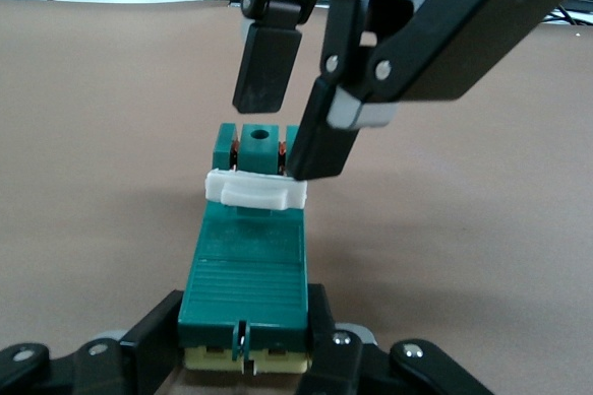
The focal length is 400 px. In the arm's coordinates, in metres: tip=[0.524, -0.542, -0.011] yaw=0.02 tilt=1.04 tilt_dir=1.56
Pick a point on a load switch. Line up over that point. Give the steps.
Load switch: at (248, 265)
Where the gripper would land: (245, 306)
Error right in the image ≈ 0.001 m
Error up in the image ≈ -0.006 m (as if seen from straight overhead; perspective puts the point's pixel above the landing spot)
Image right, in the arm's axes = (cos(yaw), sin(yaw)) = (cos(0.02), sin(0.02)) = (1.000, 0.020)
Image up, in the arm's axes = (-sin(yaw), cos(yaw)) = (-0.020, 1.000)
Move = error right × image right + error up × image up = 0.001 × (1.000, 0.020) + (-0.006) × (-0.020, 1.000) = (0.001, -0.006) m
New position = tip + move = (0.524, -0.542) + (0.001, -0.006) = (0.525, -0.548) m
Length of the move = √(0.001² + (-0.006)²) = 0.006 m
Lined up before moving (within 0.02 m)? 0.006 < 0.02, so yes
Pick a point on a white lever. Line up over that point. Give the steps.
White lever: at (255, 191)
Where the gripper would land: (245, 306)
Error right in the image ≈ 0.003 m
Error up in the image ≈ 0.011 m
Image right, in the arm's axes = (cos(yaw), sin(yaw)) = (cos(0.02), sin(0.02)) = (1.000, 0.020)
Image up, in the arm's axes = (-sin(yaw), cos(yaw)) = (-0.020, 1.000)
Move = error right × image right + error up × image up = 0.003 × (1.000, 0.020) + 0.011 × (-0.020, 1.000) = (0.003, 0.011) m
New position = tip + move = (0.524, -0.542) + (0.003, 0.011) = (0.527, -0.531) m
Length of the move = √(0.003² + 0.011²) = 0.011 m
Lined up before moving (within 0.02 m)? 0.011 < 0.02, so yes
